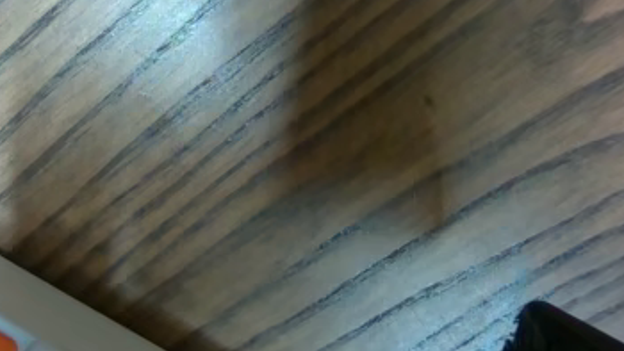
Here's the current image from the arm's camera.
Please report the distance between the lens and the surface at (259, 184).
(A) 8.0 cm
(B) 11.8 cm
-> B
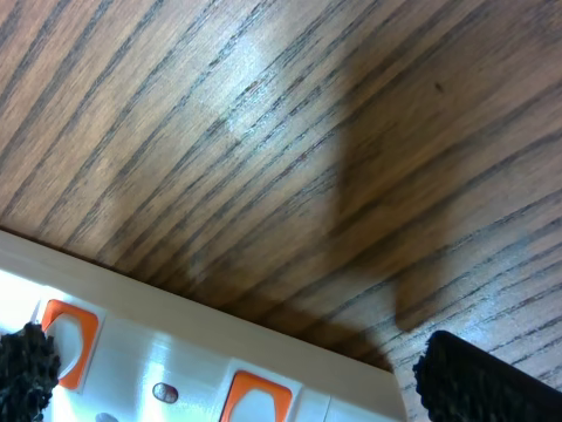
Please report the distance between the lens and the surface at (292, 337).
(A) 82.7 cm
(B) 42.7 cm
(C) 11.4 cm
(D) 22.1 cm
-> C
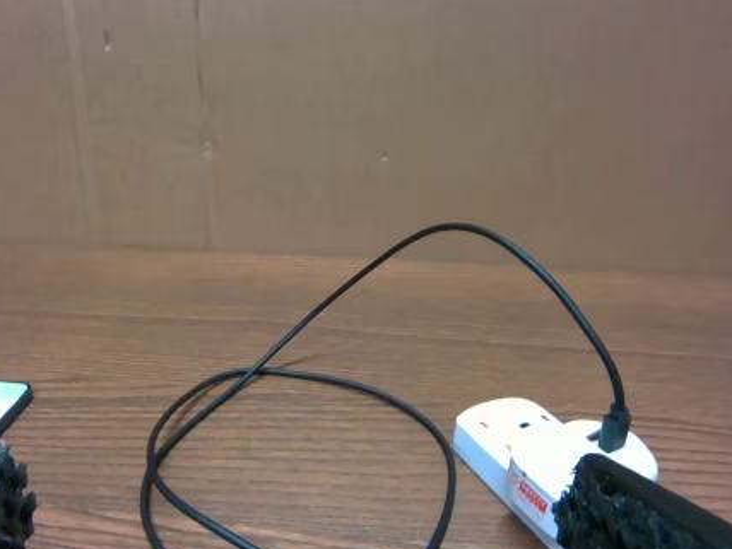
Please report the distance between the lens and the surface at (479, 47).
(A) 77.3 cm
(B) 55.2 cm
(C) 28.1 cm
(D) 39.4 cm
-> B
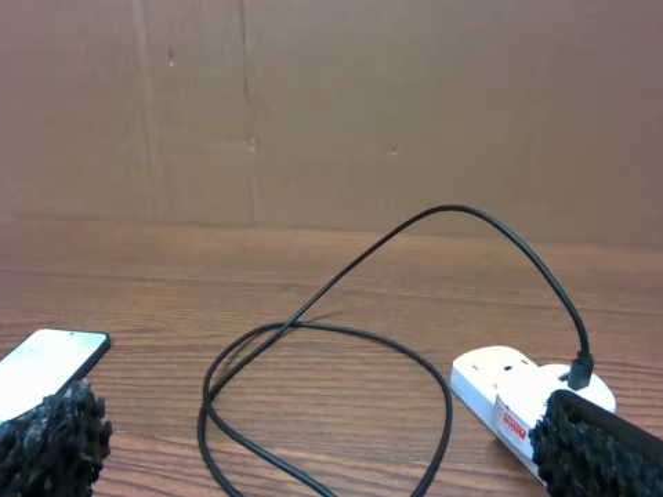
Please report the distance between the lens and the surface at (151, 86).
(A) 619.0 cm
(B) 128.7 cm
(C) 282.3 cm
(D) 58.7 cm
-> D
